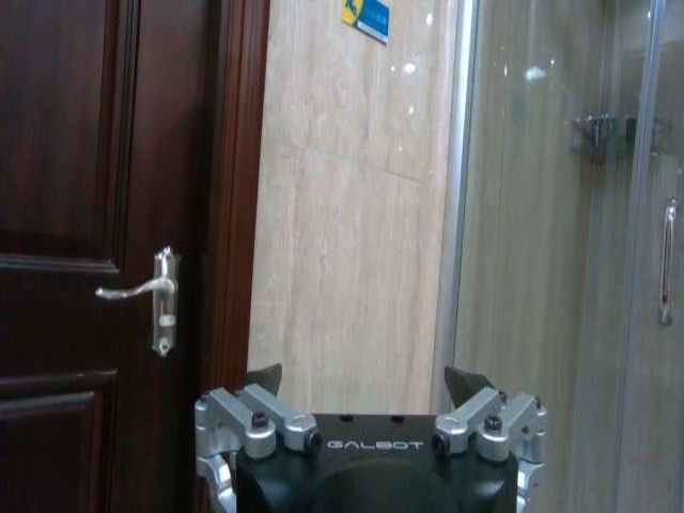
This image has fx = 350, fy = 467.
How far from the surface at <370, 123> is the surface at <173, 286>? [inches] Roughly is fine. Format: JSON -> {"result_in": 18}
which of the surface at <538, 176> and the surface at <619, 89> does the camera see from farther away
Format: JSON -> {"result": "surface at <538, 176>"}
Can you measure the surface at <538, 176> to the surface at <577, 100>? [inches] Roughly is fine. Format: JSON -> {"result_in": 5}
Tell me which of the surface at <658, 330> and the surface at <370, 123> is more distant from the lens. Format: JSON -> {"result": "surface at <370, 123>"}
